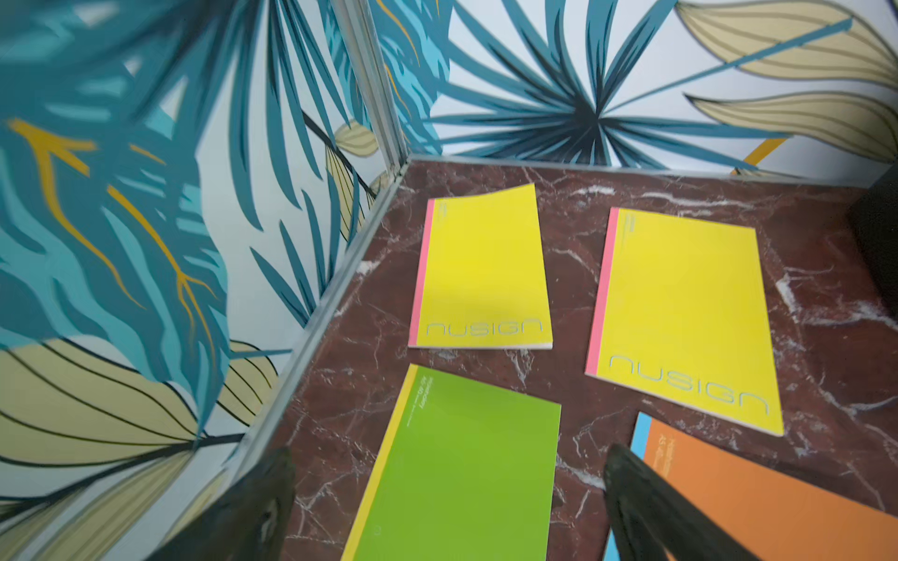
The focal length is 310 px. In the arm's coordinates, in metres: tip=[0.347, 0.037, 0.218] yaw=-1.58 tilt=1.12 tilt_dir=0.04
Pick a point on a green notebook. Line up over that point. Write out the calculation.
Green notebook: at (460, 475)
Going straight down, the gripper lands at: (470, 503)
Error right in the picture ≈ -0.007 m
Error up in the picture ≈ 0.019 m
Picture right, in the arm's axes = (cos(yaw), sin(yaw)) = (cos(-1.58), sin(-1.58)) = (-0.009, -1.000)
Picture up, in the arm's axes = (-sin(yaw), cos(yaw)) = (1.000, -0.009)
Move = error right × picture right + error up × picture up = -0.007 × (-0.009, -1.000) + 0.019 × (1.000, -0.009) = (0.019, 0.007) m
Goal = tip + move = (0.347, 0.037) + (0.019, 0.007) = (0.366, 0.044) m
Length of the move = √(0.019² + 0.007²) = 0.02025 m
Lined up already (within 0.02 m)? 0.02025 ≥ 0.02, so no
